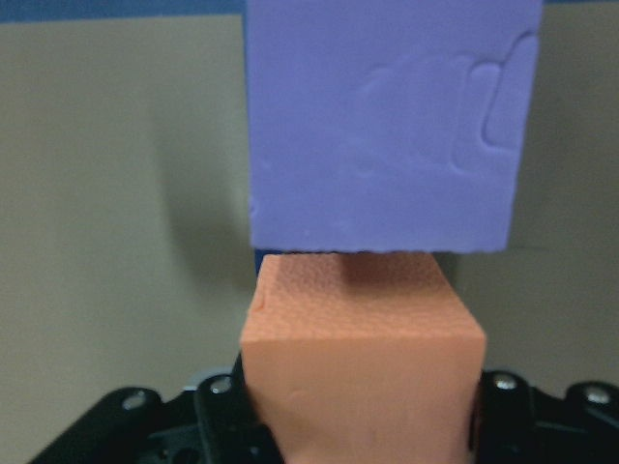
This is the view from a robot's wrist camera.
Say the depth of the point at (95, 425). Approx. 0.094 m
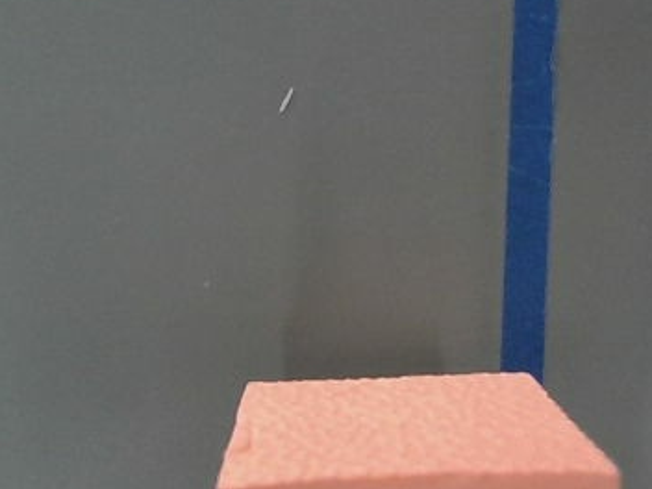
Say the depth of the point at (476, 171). Approx. 0.197 m
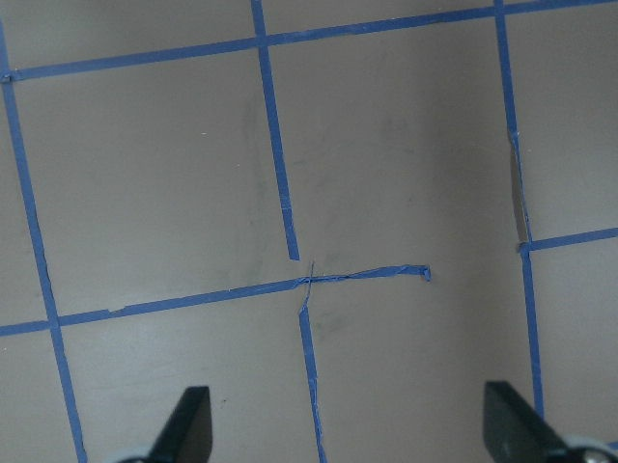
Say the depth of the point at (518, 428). Approx. 0.121 m
